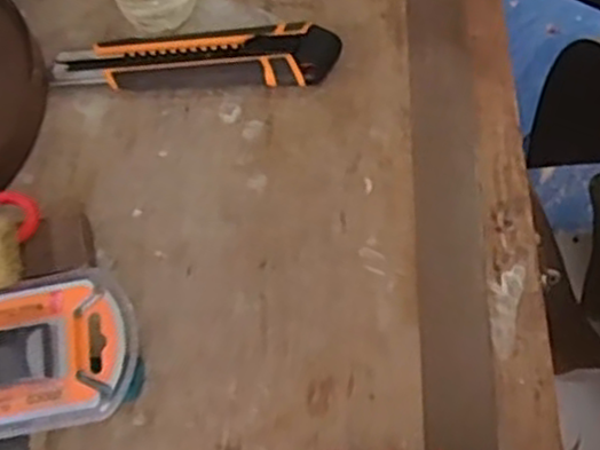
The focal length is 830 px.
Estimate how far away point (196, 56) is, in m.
0.559
